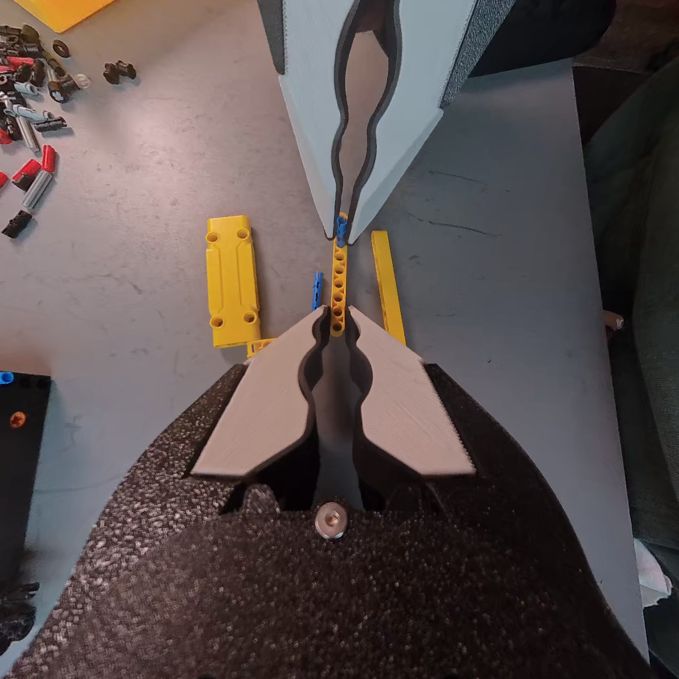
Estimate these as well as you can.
> Quick one: depth of the yellow strip at <387, 286>, in millimetres?
155
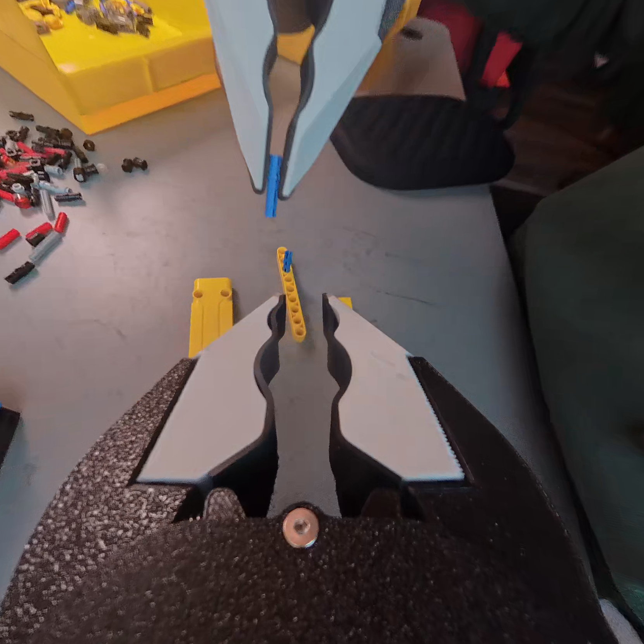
> Quick one: depth of the broader yellow panel at <210, 312>, in millimetres?
184
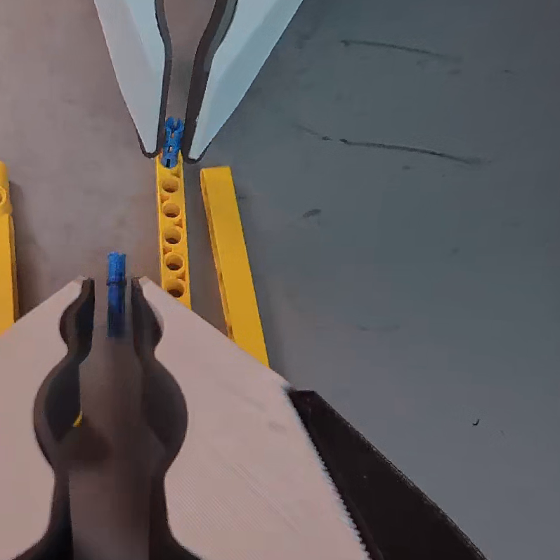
> Quick one: depth of the spot at pixel <440, 176>, in millimetres?
195
